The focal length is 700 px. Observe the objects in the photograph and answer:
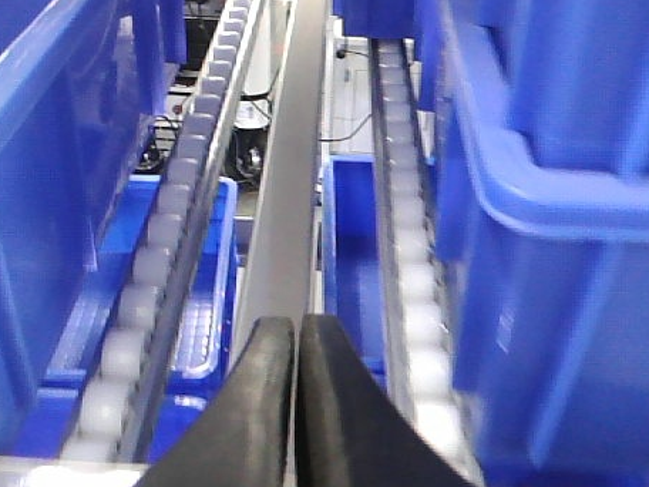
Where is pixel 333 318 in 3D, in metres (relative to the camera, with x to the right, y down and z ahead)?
(0.002, 0.012, 0.117)

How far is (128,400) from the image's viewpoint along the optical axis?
372 mm

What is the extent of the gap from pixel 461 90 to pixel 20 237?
0.208 metres

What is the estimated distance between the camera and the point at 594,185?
245 millimetres

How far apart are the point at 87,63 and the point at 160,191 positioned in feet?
0.479

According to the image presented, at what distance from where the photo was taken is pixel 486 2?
332mm

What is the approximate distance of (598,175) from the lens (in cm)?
24.9

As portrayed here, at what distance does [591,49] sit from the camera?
228 mm

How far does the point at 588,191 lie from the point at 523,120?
0.041 meters

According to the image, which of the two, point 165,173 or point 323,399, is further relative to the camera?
point 165,173

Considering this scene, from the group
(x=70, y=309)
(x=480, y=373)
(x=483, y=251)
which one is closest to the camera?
(x=483, y=251)

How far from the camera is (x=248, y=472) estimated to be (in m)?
0.073

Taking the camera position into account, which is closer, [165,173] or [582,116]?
[582,116]

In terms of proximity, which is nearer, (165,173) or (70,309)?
(70,309)

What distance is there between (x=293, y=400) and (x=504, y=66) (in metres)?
0.246

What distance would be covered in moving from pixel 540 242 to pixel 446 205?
144 millimetres

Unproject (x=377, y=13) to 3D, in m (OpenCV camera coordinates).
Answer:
(0.053, -0.229, 0.687)

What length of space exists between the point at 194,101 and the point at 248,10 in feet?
0.778

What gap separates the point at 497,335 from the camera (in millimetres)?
307

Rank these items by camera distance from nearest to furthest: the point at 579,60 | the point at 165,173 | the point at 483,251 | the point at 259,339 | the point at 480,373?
the point at 259,339
the point at 579,60
the point at 483,251
the point at 480,373
the point at 165,173

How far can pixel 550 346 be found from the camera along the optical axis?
0.300 meters

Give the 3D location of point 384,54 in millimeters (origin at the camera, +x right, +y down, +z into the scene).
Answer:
(62, -194, 712)

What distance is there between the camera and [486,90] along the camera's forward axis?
295 mm
